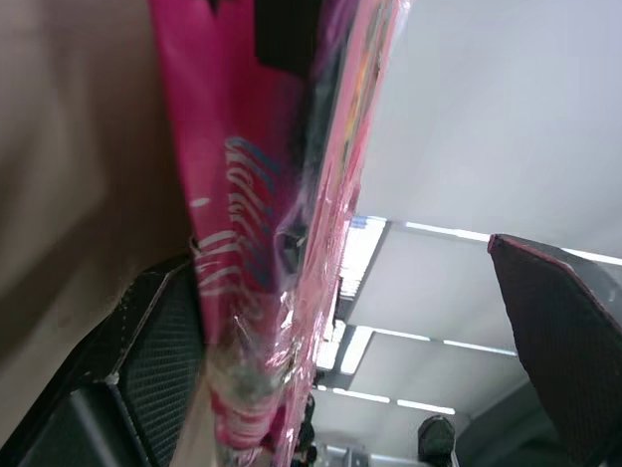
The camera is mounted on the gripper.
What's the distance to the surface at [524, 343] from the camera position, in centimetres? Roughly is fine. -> 8 centimetres
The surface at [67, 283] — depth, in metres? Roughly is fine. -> 0.08 metres
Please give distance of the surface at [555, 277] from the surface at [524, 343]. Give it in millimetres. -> 20 millimetres
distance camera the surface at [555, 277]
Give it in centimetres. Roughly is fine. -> 7 centimetres
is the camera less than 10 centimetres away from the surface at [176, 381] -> Yes
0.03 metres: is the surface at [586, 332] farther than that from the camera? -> Yes
